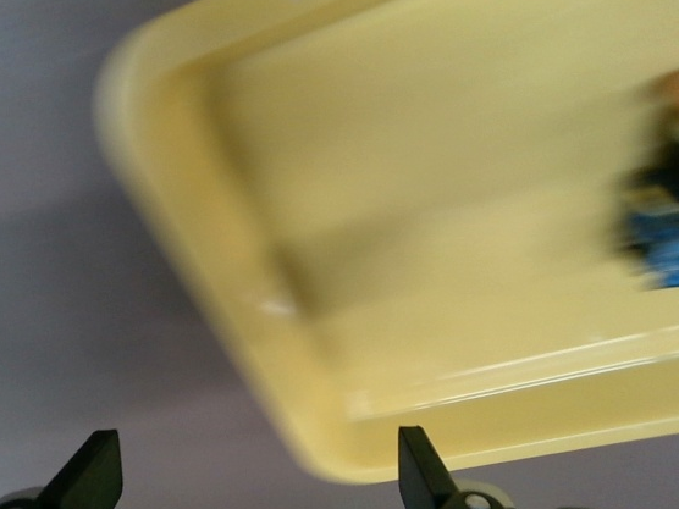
how far till the fingertips are even with the blurred black-and-blue button at (652,227) Approximately 0.021 m
Teleop check: in the wrist view, should I jog up or down to line up with the blurred black-and-blue button at (652,227), and how far? Up: 0.072 m
Tell me if the tool tip is pointed at the yellow tray at (386,153) with no more than 0.05 m of miss. Write 1 for yes and 0 for no. 0
if the hand moves 0.079 m straight ahead, does it still fall short of the yellow tray at (386,153)
Write 1 for yes and 0 for no. 0
If you want to line up with the blurred black-and-blue button at (652,227), is it a left or a right move? Right
